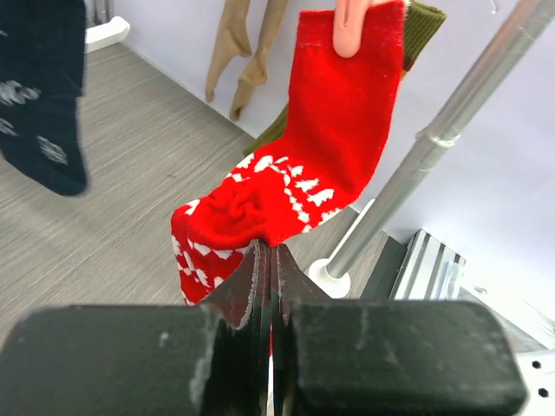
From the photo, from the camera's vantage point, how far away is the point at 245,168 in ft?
0.59

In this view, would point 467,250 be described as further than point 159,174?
Yes

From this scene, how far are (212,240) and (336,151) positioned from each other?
7.3 centimetres

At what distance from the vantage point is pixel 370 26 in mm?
154

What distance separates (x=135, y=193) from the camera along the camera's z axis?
439mm

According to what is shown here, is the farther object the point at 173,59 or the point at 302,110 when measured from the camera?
the point at 173,59

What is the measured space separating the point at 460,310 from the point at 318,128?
0.15 metres

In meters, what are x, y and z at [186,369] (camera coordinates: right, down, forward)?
(-0.008, 0.014, 0.031)

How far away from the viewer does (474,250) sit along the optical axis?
1.822ft

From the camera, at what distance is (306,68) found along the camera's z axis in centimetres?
17.7

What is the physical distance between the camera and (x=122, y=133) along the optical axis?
1.608 feet

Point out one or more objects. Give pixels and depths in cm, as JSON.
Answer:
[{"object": "red sock", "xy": [338, 130], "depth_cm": 16.7}]

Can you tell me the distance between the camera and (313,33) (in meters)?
0.17

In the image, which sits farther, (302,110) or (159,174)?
(159,174)

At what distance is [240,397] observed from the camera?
59 millimetres

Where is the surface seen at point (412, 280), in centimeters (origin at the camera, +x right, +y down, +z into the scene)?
(20.2, 10.6, 51.1)

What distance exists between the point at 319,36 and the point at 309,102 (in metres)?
0.03

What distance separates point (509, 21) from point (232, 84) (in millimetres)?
444
